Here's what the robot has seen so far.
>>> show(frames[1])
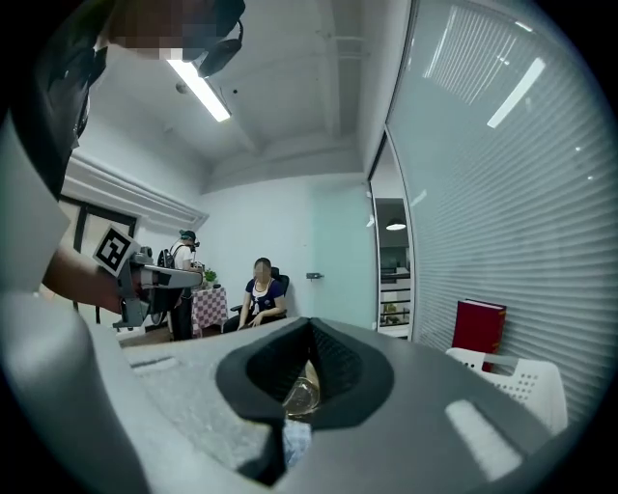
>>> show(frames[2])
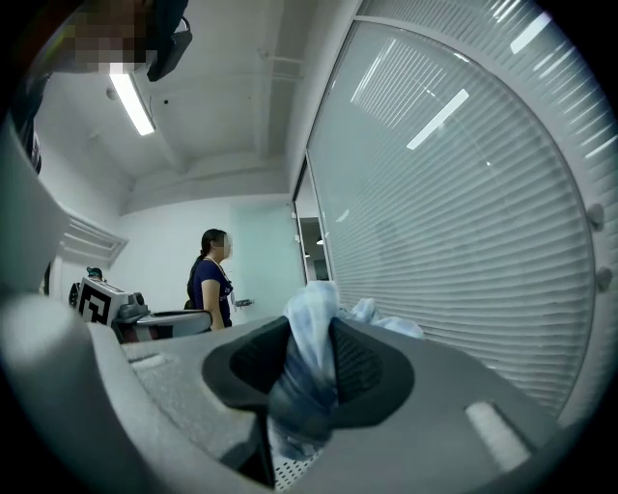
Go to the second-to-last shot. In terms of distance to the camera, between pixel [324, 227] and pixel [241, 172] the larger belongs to pixel [241, 172].
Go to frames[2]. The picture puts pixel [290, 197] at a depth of 7 feet.
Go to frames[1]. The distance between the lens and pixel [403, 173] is 3 feet.
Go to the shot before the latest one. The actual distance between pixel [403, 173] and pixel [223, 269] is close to 9 feet.
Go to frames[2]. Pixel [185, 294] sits 5 feet from the camera.
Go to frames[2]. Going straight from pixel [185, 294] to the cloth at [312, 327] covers 7 feet.
